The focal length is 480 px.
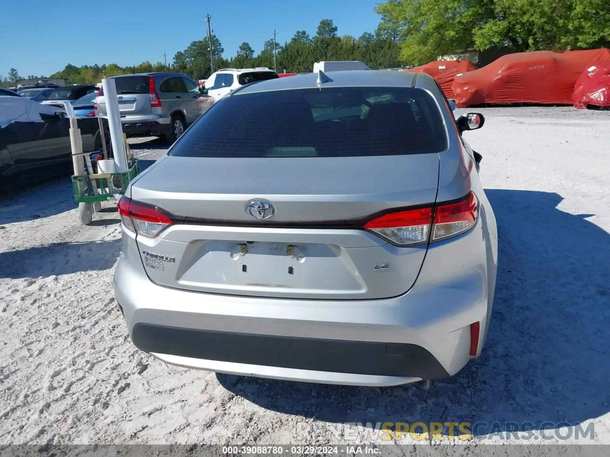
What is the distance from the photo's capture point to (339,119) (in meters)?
2.73

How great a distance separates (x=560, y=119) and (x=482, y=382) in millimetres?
16261

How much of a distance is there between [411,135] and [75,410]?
232cm

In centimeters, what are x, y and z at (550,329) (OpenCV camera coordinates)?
(161, 67, 313)

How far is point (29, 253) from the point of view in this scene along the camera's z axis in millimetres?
4930

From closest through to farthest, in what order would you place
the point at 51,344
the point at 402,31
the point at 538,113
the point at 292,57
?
the point at 51,344 < the point at 538,113 < the point at 402,31 < the point at 292,57

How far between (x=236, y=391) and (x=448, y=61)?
978 inches

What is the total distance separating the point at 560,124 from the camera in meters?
14.7

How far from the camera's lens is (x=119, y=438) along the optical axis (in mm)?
2379

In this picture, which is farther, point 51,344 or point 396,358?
point 51,344

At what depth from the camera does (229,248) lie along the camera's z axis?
2107 millimetres

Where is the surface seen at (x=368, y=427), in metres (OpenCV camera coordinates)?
(0.32, 1.01, 2.41)

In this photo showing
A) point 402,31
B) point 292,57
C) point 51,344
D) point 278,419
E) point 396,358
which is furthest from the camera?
point 292,57

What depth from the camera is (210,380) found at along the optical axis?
283 cm

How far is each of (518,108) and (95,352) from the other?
21.6 m

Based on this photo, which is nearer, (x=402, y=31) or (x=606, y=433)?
(x=606, y=433)

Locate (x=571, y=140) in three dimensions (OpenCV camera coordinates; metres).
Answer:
(6.29, -2.09, 11.27)

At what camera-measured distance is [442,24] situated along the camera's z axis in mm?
32281

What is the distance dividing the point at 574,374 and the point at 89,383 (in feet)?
9.17

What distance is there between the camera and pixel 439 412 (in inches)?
98.1

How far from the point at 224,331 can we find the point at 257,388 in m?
0.76

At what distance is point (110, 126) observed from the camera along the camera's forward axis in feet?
17.8
